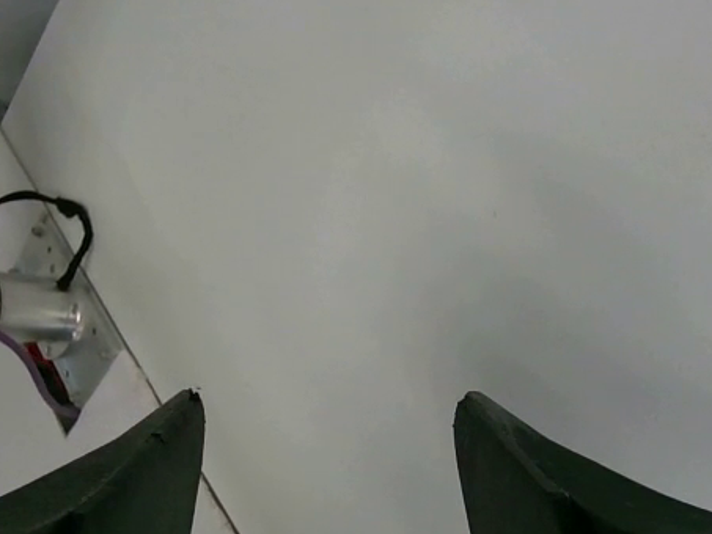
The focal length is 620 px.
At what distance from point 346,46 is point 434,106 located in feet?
0.305

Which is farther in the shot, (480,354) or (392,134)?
(392,134)

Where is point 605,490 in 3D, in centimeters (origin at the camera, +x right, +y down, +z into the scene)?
(3.5, 3.1, 8.4)

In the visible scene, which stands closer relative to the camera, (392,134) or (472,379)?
(472,379)

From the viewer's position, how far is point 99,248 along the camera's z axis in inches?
23.78

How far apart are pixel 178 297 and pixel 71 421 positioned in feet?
0.634

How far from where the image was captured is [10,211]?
2.270ft

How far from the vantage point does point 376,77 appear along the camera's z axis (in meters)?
0.445

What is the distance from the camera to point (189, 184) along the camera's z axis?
54.0cm

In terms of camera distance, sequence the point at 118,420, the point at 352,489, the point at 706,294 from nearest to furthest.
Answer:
the point at 706,294 → the point at 352,489 → the point at 118,420

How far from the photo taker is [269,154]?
49.2cm

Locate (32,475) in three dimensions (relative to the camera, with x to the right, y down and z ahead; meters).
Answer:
(-0.341, 0.219, 0.624)

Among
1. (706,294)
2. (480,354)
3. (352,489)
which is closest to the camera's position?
(706,294)

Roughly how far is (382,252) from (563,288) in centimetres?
12.4

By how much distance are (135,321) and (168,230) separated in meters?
0.091

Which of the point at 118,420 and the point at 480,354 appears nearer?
the point at 480,354

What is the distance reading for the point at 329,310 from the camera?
44.3 centimetres

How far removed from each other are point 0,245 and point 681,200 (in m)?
0.683

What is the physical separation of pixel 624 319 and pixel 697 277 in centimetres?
4.1

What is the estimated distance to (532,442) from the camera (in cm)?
10.7

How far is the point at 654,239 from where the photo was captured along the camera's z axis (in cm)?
33.2

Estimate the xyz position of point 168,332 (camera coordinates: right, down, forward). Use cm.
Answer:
(-16.4, 5.7, 53.5)

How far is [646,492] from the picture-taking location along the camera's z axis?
3.36 inches
